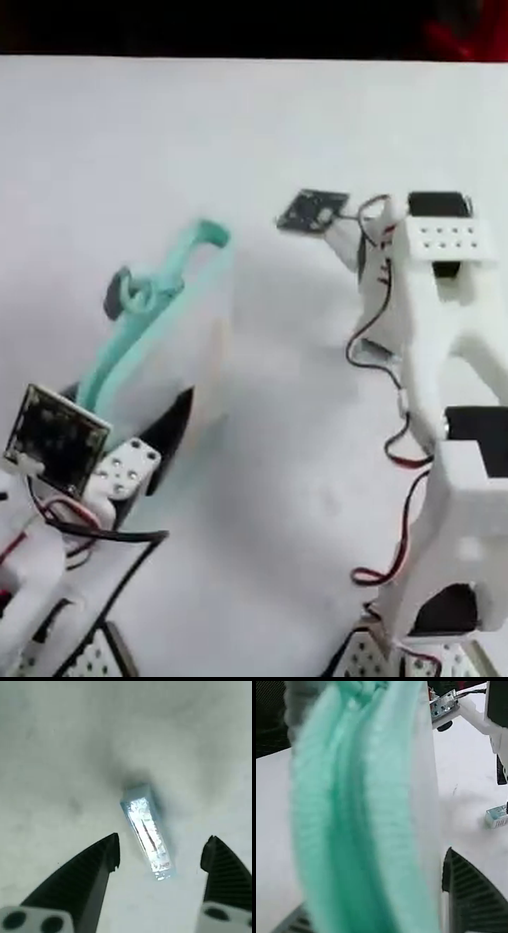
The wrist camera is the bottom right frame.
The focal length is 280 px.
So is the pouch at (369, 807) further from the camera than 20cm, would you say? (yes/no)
no

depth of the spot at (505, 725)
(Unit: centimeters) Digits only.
20.8

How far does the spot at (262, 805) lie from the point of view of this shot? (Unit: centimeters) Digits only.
37.9

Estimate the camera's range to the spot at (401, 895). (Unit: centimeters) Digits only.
10.5

